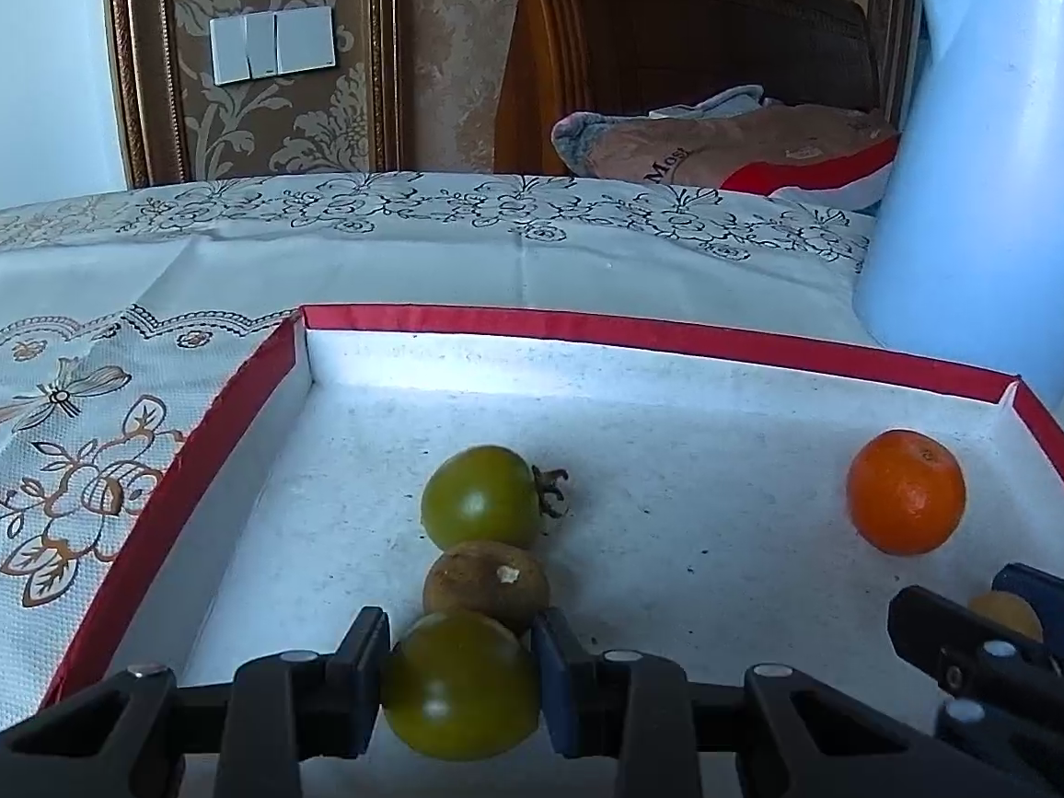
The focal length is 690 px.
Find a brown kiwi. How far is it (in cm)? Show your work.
Position in the image: (494, 579)
Edge pixels: (429, 570), (549, 597)
Apparent span = sqrt((549 - 429)^2 + (597 - 570)^2) = 123 px
Actual span ≈ 3.0 cm
Distance from the camera = focal length * actual span / apparent span = 690 * 3.0 / 123 = 16.8 cm
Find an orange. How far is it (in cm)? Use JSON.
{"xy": [904, 483], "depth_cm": 18.7}
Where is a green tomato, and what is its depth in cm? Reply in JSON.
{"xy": [458, 688], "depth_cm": 12.7}
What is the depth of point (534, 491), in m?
0.192
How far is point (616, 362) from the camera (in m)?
0.259
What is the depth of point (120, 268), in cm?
38.9
